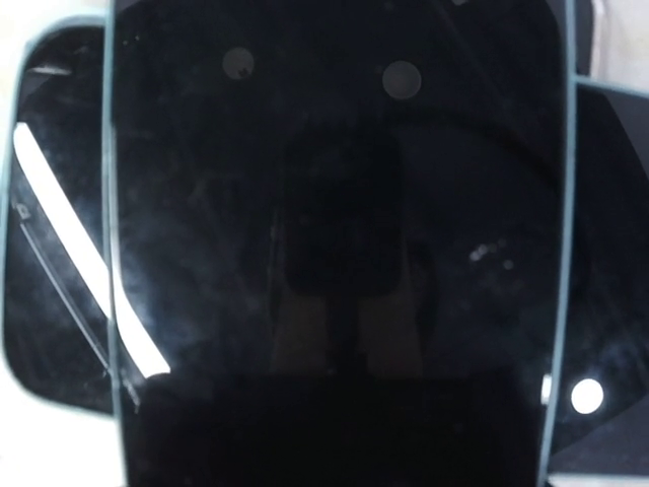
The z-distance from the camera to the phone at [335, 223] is 7.8 cm.
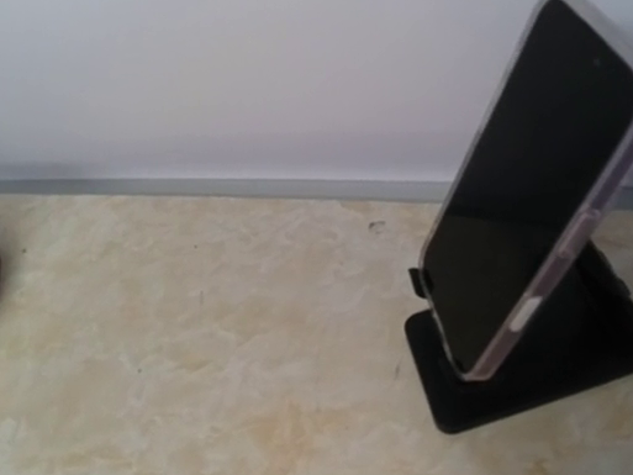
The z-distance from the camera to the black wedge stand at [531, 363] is 29.6 cm.
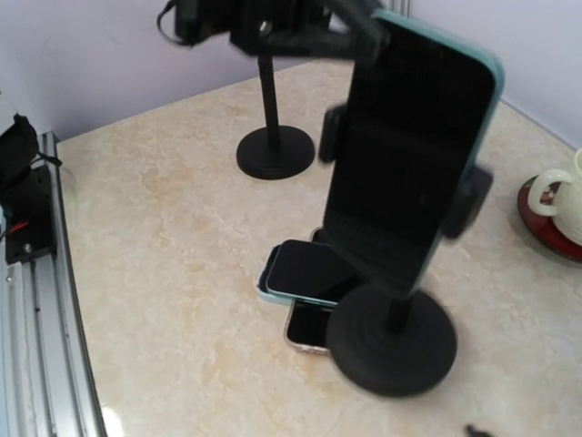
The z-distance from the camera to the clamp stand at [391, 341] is 37.9 cm.
